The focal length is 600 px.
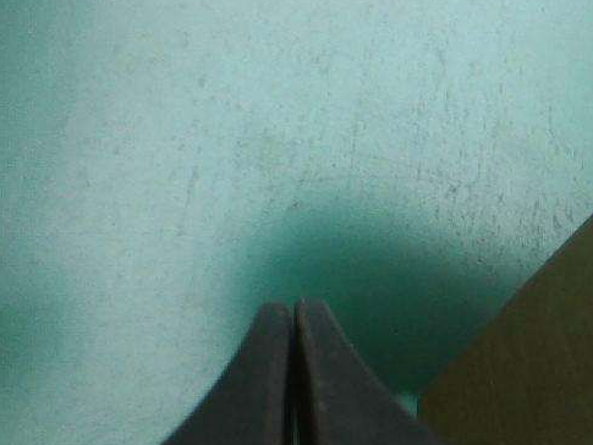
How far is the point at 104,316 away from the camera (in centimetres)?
26.5

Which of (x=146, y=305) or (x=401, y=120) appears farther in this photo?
(x=401, y=120)

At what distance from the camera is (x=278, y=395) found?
86mm

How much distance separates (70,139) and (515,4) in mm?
316

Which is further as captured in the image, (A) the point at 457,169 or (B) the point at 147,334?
(A) the point at 457,169

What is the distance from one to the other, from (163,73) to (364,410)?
0.24 metres

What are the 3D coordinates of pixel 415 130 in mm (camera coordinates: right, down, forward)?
(71, -56, 362)

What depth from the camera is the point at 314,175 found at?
32.4cm

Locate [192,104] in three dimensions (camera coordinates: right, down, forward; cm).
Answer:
(-5.1, -5.8, 29.3)

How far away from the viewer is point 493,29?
1.325ft

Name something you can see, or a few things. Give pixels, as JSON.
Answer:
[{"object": "brown box", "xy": [585, 364]}]

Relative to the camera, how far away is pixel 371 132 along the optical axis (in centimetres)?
34.5

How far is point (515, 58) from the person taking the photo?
1.350 feet

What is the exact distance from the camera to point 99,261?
26.6 centimetres

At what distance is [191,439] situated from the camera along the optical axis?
0.07m

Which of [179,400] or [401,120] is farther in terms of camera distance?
[401,120]

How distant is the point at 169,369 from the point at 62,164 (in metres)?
0.10

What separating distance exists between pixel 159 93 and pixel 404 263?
0.17 metres
